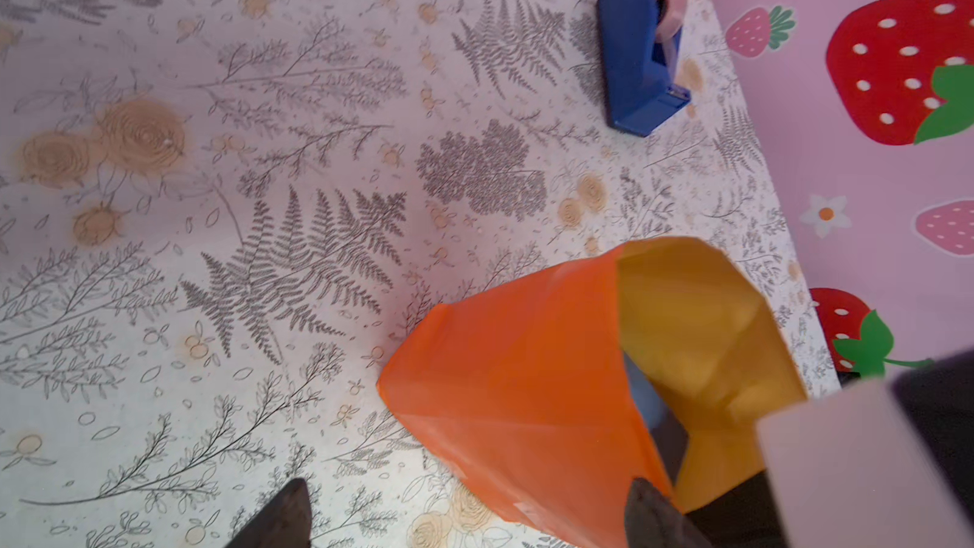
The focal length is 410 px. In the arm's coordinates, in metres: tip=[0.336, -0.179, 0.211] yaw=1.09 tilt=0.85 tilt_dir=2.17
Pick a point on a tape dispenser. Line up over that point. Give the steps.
Tape dispenser: at (640, 48)
Where the gripper would land: (331, 419)
Error right in the picture ≈ 0.266 m
Error up in the picture ≈ 0.325 m
Picture right, in the arm's axes = (cos(yaw), sin(yaw)) = (cos(1.09), sin(1.09)) = (0.462, 0.887)
Picture up, in the arm's axes = (-sin(yaw), cos(yaw)) = (-0.887, 0.462)
Move = error right * picture right + error up * picture up = 0.266 * (0.462, 0.887) + 0.325 * (-0.887, 0.462) = (-0.165, 0.386) m
Target = tip + move = (0.336, -0.179) + (-0.165, 0.386) = (0.171, 0.207) m
Distance to move = sqrt((-0.165)^2 + 0.386^2) = 0.420 m
Lined up before the move (within 0.02 m)? 0.420 >= 0.02, so no
